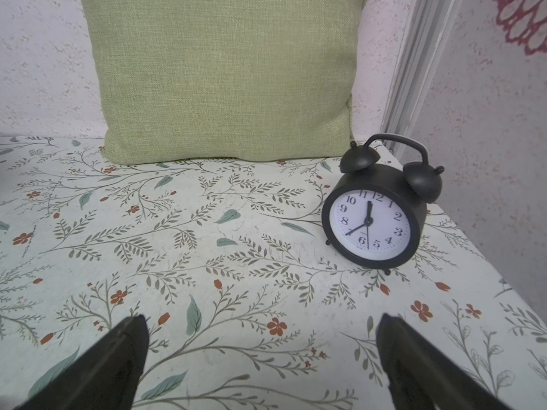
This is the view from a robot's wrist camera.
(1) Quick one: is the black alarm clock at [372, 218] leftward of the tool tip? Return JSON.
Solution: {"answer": false}
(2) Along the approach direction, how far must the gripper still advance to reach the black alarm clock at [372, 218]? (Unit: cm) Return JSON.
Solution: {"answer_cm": 13.2}
